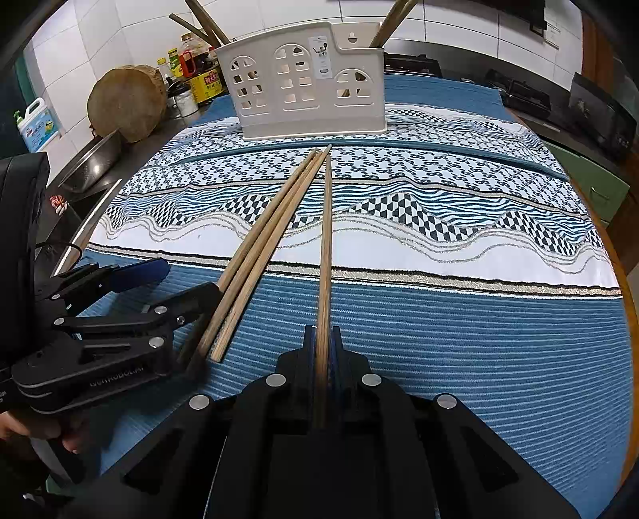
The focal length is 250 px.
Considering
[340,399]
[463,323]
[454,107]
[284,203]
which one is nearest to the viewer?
[340,399]

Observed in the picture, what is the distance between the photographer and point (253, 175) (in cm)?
24.0

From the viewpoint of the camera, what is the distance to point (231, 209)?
21.4 cm

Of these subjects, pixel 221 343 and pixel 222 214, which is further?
pixel 222 214

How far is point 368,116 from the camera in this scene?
0.237m

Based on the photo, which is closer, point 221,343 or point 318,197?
point 221,343

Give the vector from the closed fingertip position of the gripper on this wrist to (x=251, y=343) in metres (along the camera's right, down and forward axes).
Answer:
(-0.041, 0.007, 0.010)

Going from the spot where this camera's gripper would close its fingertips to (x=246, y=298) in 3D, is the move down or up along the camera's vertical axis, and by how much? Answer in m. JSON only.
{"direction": "up", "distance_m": 0.019}

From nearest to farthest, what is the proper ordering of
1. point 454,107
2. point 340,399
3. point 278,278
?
1. point 340,399
2. point 278,278
3. point 454,107

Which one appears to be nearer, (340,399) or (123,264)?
(340,399)

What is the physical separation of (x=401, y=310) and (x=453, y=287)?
0.128 ft

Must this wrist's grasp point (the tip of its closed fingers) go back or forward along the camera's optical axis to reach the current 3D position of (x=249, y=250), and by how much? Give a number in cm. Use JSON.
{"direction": "forward", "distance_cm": 4.6}

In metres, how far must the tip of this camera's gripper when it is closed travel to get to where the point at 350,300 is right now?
0.031

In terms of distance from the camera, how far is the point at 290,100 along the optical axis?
0.233m

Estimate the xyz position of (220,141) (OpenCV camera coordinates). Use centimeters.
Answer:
(-14.7, -19.5, 31.2)

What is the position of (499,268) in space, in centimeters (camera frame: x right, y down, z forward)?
(12.8, -0.3, 14.0)

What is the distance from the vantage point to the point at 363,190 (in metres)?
0.201

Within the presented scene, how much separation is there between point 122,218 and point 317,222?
283 mm

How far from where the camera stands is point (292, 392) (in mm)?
76

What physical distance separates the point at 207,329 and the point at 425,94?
48.2 cm

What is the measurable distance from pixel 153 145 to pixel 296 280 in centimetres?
62.7

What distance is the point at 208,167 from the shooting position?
274 millimetres

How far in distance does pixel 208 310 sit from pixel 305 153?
195 millimetres

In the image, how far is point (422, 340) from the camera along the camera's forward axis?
0.413ft

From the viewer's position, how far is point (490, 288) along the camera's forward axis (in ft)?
0.439

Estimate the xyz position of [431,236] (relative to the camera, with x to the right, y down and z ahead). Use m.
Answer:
(0.082, -0.025, 0.163)

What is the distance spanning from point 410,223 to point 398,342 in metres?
0.090
